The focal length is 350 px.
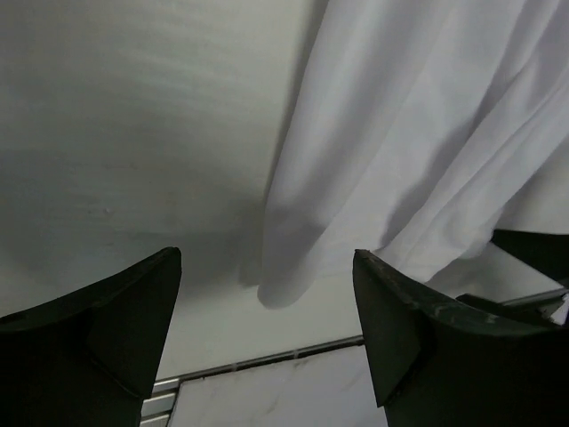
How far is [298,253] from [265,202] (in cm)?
4.8

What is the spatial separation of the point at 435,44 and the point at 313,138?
65 millimetres

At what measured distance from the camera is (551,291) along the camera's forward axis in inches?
19.21

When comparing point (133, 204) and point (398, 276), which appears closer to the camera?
point (398, 276)

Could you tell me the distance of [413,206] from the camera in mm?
217

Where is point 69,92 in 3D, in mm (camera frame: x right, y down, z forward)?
(-62, -37, 104)

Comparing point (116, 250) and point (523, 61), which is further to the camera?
point (523, 61)

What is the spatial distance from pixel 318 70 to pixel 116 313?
109 millimetres

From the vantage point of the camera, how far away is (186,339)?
20.5cm

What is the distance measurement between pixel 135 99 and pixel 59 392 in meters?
0.085

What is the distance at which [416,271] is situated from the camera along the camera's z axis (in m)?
0.267

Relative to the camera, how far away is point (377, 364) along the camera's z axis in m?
0.112

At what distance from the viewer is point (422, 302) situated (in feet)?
0.286

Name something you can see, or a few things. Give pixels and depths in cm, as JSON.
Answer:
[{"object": "white t-shirt", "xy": [427, 133], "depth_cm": 18.1}]

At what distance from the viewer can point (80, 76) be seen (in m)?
0.103

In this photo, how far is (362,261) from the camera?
0.433 feet

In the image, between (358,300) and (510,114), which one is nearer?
(358,300)

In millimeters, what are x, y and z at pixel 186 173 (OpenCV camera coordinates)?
(-36, -17, 137)
